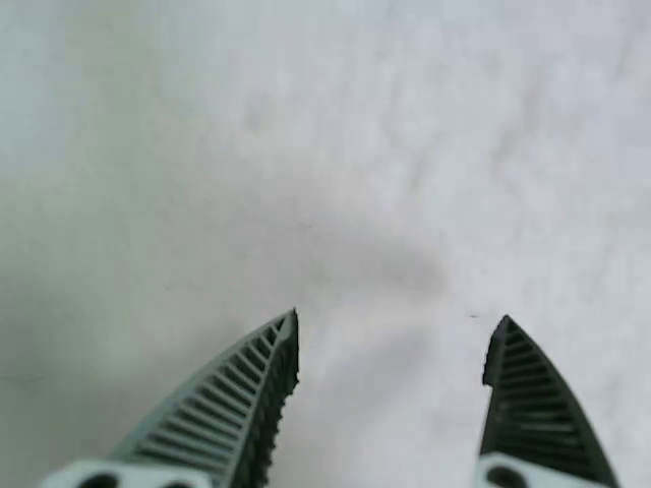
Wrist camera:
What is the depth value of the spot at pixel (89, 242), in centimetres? 15.6 centimetres
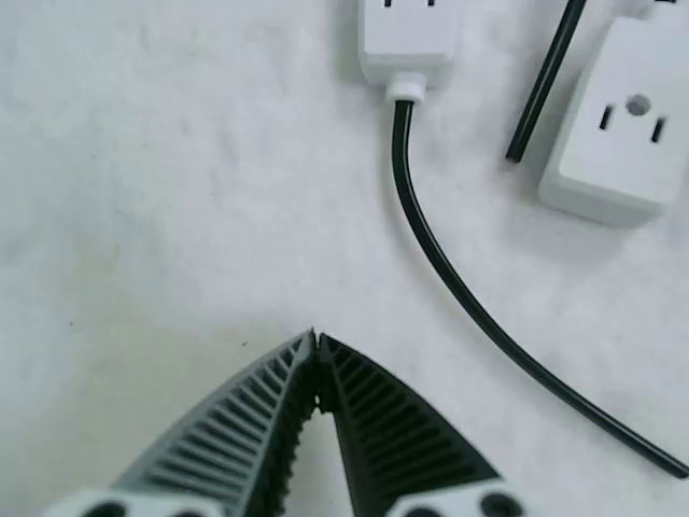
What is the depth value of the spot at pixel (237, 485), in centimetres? 8.1 centimetres
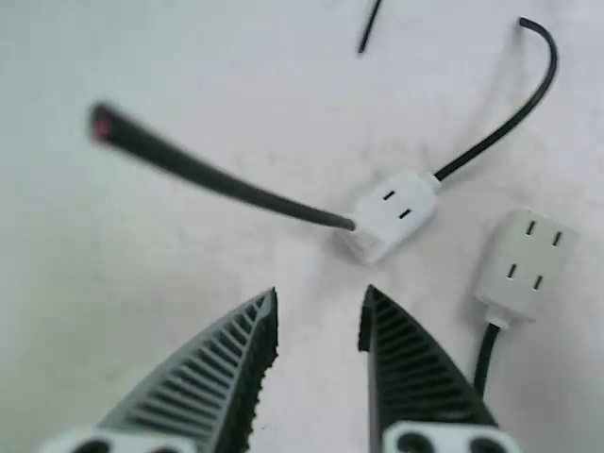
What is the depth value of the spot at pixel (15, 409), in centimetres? 23.9 centimetres
